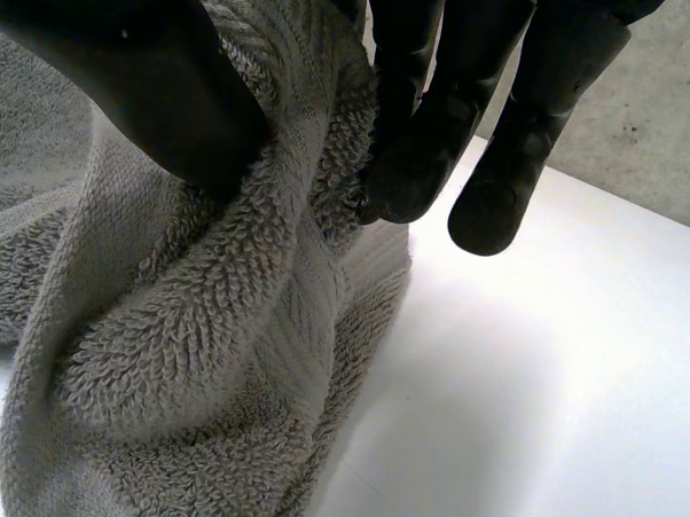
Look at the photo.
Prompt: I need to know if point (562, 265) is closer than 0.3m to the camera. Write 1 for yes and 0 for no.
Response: 0

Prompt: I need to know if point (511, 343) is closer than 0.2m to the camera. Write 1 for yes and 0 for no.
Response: 0

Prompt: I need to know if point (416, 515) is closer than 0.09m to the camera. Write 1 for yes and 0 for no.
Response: 0

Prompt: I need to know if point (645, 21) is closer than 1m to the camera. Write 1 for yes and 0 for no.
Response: 1

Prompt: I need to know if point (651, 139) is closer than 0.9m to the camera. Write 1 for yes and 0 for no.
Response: 1

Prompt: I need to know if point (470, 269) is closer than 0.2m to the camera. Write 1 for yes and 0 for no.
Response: 0

